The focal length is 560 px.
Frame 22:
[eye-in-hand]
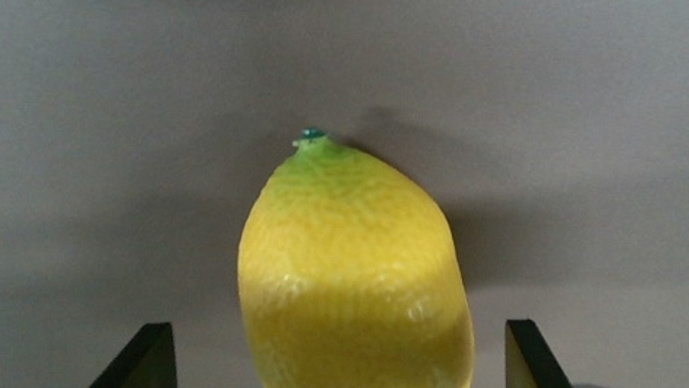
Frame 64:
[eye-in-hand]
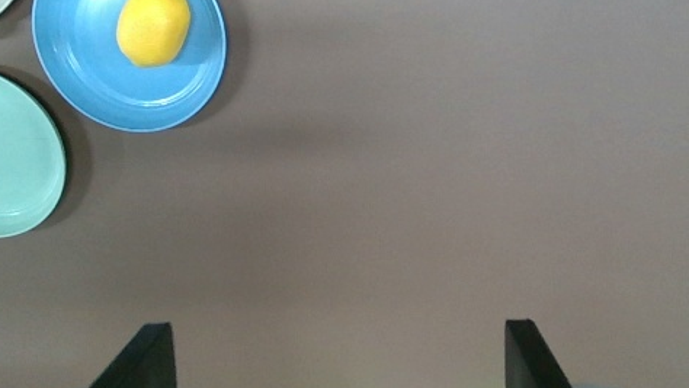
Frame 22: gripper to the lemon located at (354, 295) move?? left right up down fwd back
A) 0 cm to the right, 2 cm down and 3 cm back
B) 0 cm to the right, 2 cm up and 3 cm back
B) 0 cm to the right, 2 cm up and 3 cm back

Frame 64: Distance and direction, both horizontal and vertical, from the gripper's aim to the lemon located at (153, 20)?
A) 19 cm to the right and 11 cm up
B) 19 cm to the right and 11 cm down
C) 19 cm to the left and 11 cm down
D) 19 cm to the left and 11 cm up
D) 19 cm to the left and 11 cm up

